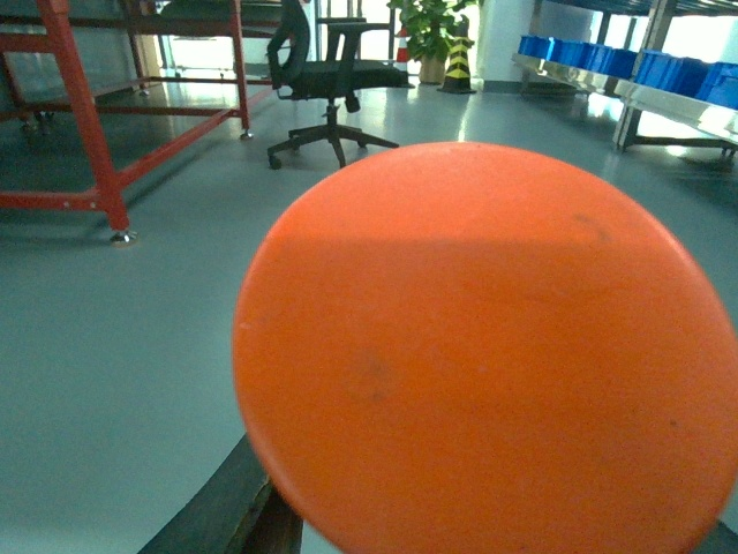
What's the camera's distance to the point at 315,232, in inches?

approximately 3.1 in

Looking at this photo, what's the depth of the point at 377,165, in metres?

approximately 0.083 m

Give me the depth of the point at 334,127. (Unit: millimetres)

approximately 2172 mm

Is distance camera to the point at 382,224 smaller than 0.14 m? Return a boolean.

true

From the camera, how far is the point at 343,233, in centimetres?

approximately 7.7 cm

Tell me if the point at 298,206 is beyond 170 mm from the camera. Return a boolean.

false

